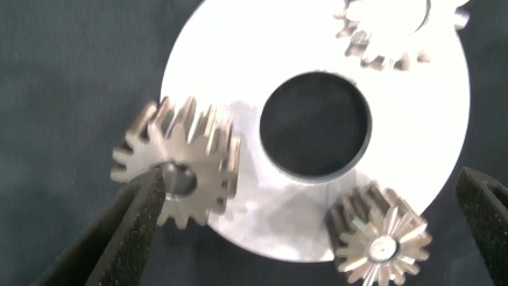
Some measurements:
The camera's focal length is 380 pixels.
Determine the physical width of the smaller gear at 380,237.
4.0 cm
The smaller gear at 380,237 vs the larger gear at 399,18, which is nearer the lens?
The larger gear
